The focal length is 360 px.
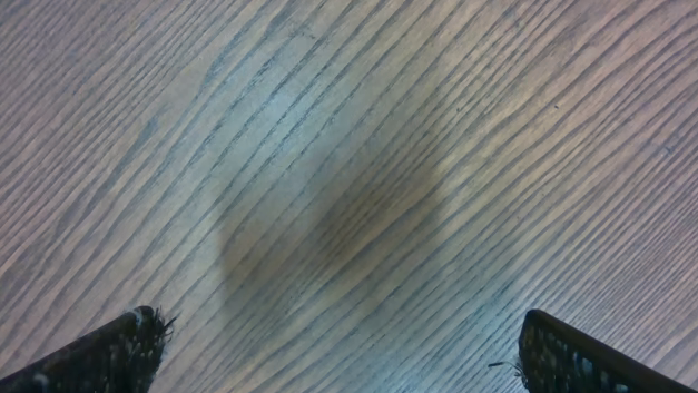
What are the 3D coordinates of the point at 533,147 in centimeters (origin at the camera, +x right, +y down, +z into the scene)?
(9.6, -2.6, 18.8)

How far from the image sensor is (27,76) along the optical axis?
0.175m

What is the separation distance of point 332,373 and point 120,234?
0.433 feet

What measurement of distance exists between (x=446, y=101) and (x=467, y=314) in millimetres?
113

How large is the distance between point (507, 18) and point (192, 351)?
0.777 ft

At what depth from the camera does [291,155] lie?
0.601ft

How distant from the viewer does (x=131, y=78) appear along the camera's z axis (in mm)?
177

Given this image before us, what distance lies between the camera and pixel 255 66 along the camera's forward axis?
17.9 cm

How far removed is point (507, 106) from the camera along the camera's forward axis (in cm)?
18.5

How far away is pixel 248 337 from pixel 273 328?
1.4 cm

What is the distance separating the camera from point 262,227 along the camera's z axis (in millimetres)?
185

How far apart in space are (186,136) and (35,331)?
12.9 centimetres

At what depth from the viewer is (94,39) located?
0.175 metres

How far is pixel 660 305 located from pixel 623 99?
0.374 ft

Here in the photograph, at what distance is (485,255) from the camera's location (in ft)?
0.627

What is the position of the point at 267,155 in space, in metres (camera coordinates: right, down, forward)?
(-0.041, -0.021, 0.183)

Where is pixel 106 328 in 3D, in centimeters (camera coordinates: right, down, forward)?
(-5.1, 2.8, 7.5)

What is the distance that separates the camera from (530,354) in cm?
9.2
